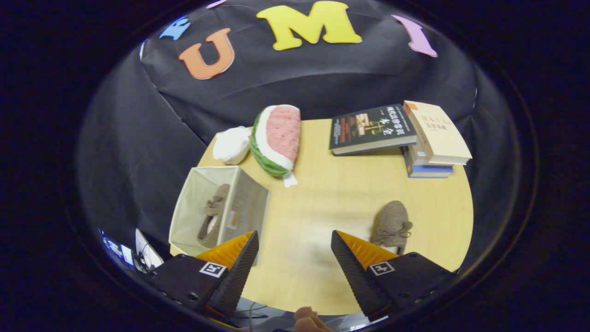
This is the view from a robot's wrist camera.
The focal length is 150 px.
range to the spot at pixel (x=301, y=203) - 40 centimeters
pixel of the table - (x=322, y=203)
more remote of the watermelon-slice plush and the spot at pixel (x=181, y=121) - the spot at pixel (x=181, y=121)
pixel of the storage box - (x=202, y=189)
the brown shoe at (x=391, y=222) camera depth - 25 centimeters
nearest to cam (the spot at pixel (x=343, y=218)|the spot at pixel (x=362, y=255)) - the spot at pixel (x=362, y=255)
